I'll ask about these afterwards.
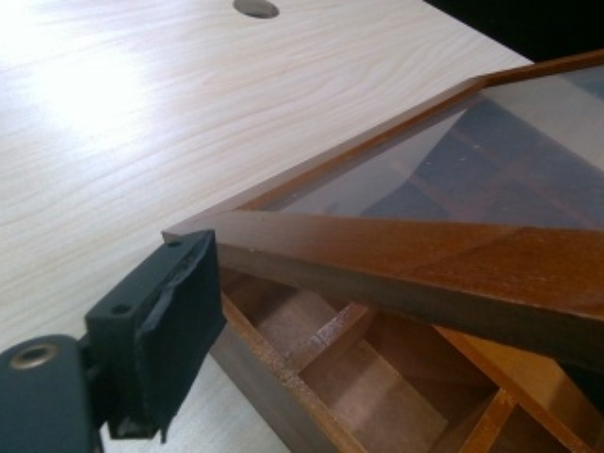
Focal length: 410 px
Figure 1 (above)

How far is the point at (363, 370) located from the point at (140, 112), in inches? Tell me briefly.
About 9.3 in, straight-line.

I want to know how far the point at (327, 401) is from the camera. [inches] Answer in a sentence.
The point at (327, 401) sits about 7.5 in away.

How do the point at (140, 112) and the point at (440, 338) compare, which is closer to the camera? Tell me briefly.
The point at (440, 338).

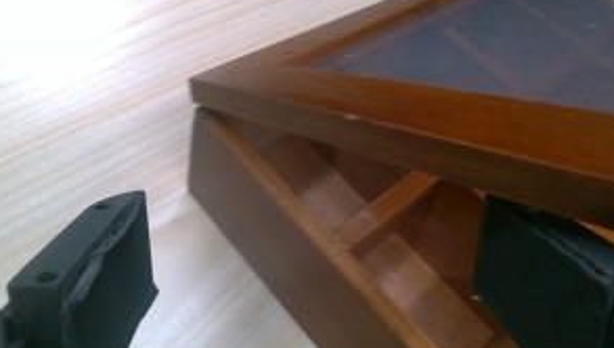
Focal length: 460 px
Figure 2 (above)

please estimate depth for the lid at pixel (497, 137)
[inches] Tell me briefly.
Somewhere near 3.6 in.

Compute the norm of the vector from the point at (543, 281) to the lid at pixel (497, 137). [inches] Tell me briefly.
About 1.1 in.

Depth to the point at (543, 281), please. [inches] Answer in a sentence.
I'd estimate 3.2 in.

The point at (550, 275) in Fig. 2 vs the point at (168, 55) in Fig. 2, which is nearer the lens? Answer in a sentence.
It looks like the point at (550, 275) in Fig. 2 is nearer.

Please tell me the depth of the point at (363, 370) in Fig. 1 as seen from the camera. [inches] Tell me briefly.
Maybe 7.9 in.

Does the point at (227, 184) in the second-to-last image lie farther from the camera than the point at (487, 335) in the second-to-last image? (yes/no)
yes

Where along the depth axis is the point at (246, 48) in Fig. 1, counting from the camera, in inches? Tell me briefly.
Approximately 15.3 in.

